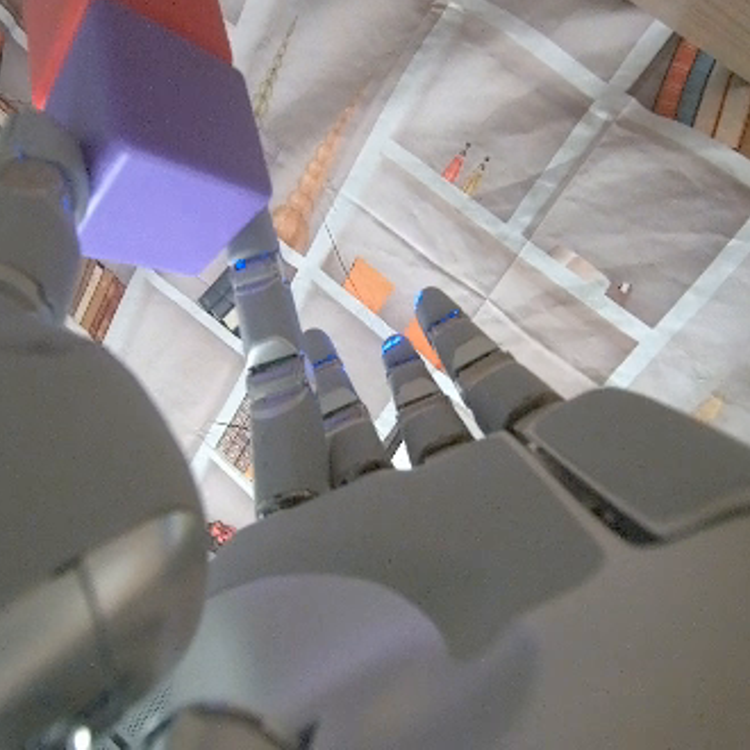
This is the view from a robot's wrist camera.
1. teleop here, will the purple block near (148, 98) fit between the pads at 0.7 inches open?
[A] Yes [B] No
B
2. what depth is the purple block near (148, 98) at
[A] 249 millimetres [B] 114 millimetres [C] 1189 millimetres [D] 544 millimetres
B
